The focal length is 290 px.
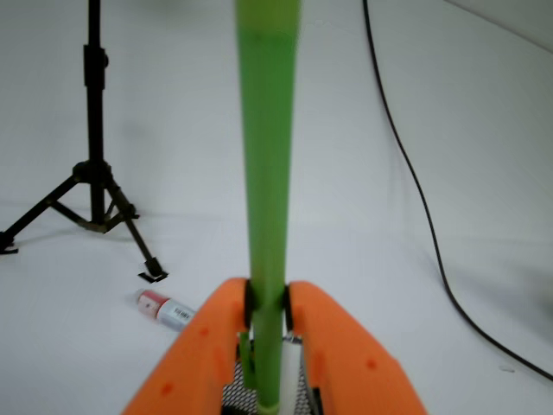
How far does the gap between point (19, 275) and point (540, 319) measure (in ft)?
2.092

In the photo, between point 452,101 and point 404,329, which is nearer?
point 404,329

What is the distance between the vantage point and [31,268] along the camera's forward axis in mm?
300

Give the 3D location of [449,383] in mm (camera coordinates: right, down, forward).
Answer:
(154, 161, 277)

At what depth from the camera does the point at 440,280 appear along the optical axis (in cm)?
46.7

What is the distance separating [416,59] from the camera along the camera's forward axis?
0.497 m

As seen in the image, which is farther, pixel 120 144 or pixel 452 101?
pixel 452 101

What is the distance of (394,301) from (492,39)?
0.500 m

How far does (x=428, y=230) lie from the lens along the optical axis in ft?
2.042

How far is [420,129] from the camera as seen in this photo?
0.545 metres

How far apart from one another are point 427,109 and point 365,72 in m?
0.143

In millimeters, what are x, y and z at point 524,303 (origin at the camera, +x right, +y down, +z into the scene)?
(363, 138, 448)

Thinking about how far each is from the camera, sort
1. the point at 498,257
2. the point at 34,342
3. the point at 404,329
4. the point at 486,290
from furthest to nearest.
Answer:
1. the point at 498,257
2. the point at 486,290
3. the point at 404,329
4. the point at 34,342

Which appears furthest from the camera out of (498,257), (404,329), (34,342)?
(498,257)

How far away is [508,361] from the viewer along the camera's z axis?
320mm

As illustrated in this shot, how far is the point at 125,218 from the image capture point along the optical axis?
327 millimetres

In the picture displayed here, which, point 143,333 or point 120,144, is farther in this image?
point 120,144

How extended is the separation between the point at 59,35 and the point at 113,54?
0.214 ft

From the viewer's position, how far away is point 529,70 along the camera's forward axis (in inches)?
22.17

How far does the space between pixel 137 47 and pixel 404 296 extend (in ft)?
1.596

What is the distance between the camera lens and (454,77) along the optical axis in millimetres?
525

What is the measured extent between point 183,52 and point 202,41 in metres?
0.030

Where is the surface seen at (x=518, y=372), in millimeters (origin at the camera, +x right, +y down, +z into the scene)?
(244, 169, 307)
